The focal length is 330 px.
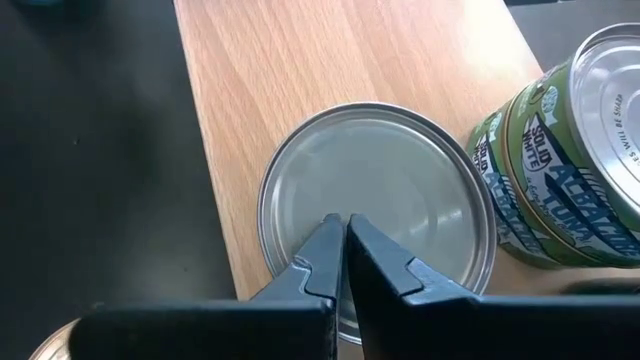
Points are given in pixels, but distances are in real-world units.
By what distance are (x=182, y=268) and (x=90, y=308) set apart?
6.8 centimetres

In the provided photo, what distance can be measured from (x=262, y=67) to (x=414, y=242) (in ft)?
0.33

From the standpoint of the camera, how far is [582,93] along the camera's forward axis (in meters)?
0.10

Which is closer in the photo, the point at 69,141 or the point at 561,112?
the point at 561,112

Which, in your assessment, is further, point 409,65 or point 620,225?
point 409,65

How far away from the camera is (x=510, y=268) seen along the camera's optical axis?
141mm

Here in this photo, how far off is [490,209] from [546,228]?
0.03 meters

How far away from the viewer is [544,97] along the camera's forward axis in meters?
0.11

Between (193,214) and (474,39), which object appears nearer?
(474,39)

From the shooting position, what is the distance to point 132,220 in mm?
259

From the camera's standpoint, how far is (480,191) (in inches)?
4.42

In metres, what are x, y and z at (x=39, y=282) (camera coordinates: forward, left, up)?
(0.236, 0.206, -0.075)

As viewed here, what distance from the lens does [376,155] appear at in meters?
0.11

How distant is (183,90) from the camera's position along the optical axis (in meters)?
0.30

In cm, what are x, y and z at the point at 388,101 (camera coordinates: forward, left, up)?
(15.6, -3.3, 3.8)

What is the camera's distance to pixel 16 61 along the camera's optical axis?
0.920 ft

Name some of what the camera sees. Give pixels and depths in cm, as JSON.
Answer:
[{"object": "silver lid", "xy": [380, 180], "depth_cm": 11.0}, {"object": "single silver-lidded can", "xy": [401, 190], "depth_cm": 11.0}]

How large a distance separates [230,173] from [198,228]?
0.15m
